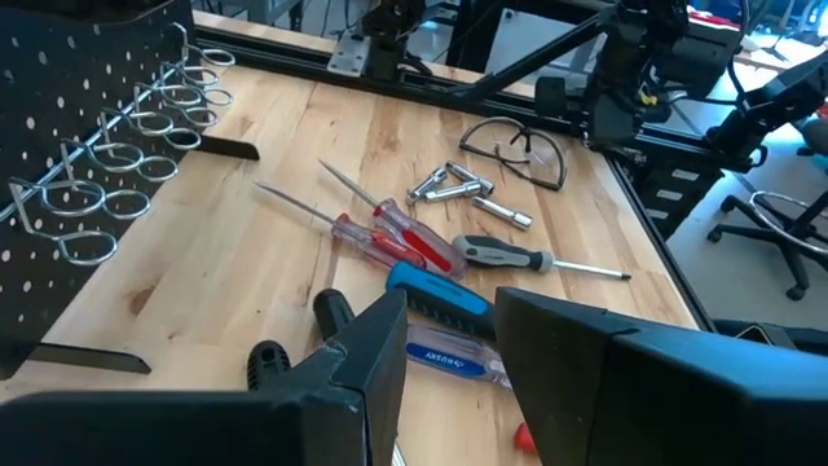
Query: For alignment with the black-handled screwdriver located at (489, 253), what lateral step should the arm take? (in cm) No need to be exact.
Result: right: 6 cm
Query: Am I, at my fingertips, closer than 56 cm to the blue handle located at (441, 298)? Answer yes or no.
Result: yes
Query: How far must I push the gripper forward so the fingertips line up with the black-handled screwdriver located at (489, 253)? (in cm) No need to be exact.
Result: 28 cm
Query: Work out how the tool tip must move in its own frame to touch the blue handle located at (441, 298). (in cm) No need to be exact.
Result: right: 1 cm, down: 11 cm and forward: 21 cm
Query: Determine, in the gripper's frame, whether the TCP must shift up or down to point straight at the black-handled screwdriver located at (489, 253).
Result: down
